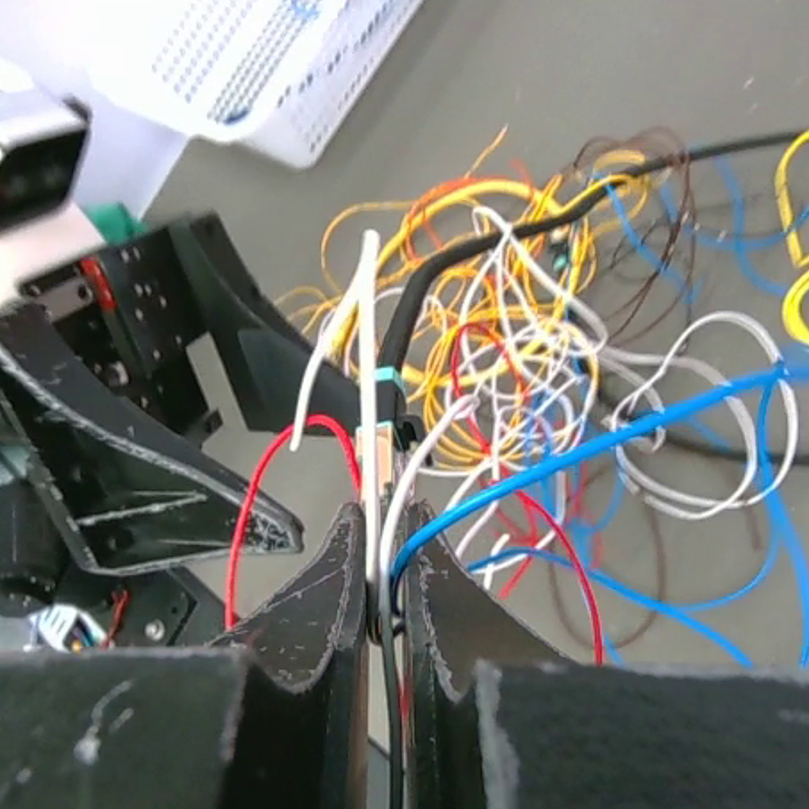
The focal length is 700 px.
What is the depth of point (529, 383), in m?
0.473
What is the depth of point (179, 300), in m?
0.296
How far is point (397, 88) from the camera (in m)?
0.617
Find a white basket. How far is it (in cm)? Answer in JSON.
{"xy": [220, 43], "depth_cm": 71.9}
